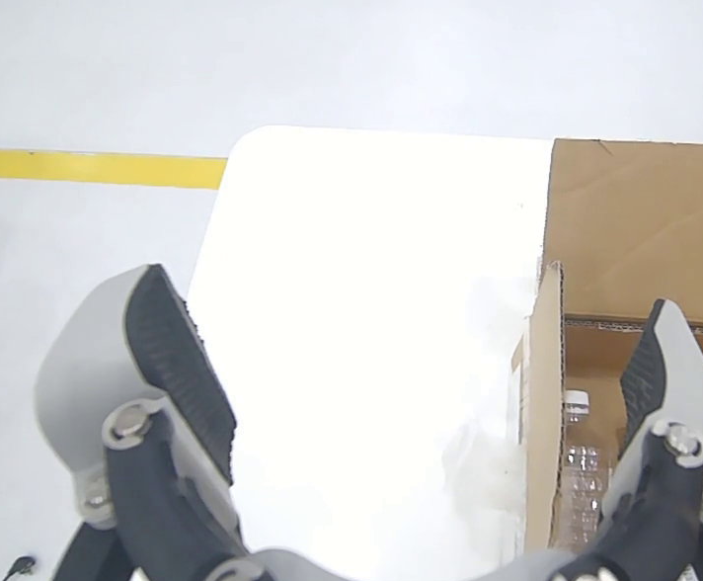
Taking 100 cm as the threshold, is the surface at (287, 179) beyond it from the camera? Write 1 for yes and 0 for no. 0
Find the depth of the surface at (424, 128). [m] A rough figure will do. 1.31 m or so.
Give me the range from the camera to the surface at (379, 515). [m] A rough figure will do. The surface at (379, 515) sits about 0.45 m away.
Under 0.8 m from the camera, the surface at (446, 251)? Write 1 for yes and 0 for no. 1
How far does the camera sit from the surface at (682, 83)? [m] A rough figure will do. I'd say 1.21 m.
